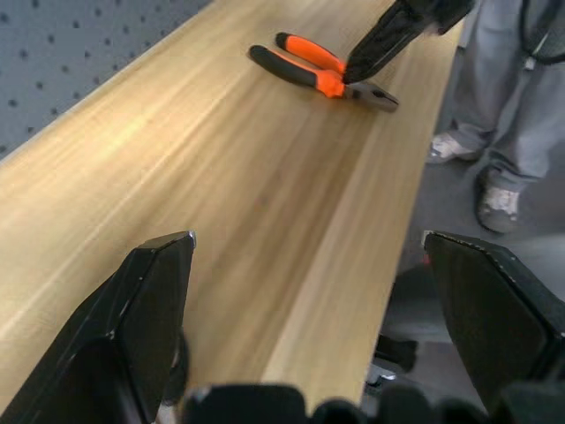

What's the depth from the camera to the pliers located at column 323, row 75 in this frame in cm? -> 33.0cm
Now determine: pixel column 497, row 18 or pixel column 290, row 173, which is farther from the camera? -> pixel column 497, row 18
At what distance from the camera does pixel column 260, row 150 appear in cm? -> 29.0cm
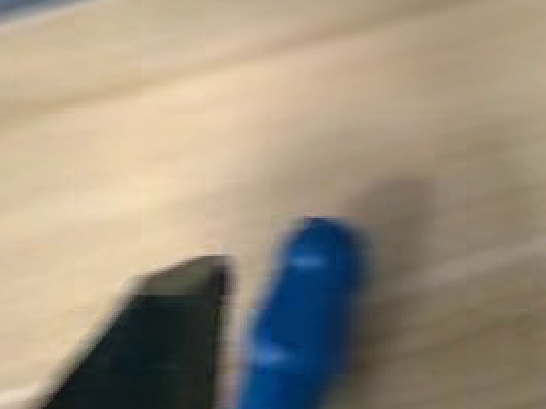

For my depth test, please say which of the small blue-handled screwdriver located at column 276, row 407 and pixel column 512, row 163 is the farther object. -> pixel column 512, row 163
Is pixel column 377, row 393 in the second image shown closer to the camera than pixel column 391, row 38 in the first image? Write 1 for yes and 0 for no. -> 1
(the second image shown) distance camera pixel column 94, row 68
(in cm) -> 21.7cm
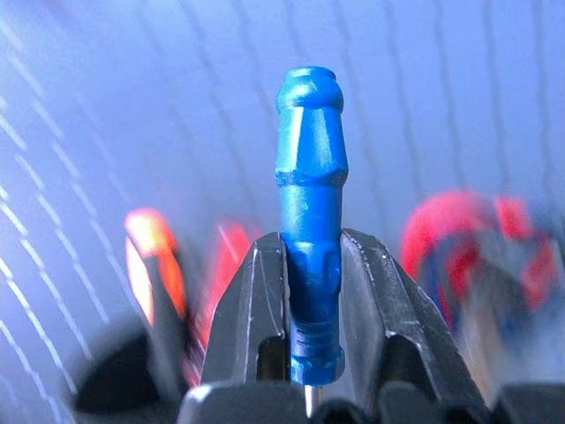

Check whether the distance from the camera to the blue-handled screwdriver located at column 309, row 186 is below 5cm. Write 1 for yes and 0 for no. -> 0
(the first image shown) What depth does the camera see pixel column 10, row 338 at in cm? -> 19.2cm
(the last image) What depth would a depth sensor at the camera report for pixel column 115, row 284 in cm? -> 24.8cm
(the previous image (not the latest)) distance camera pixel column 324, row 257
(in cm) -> 16.0cm
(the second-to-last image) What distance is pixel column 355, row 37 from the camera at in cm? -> 20.5cm
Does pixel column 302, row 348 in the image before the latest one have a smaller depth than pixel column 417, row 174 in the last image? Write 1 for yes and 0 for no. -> 1
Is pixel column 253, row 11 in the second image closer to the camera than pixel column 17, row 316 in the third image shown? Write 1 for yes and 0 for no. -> 1
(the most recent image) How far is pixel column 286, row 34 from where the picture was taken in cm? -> 21.7cm
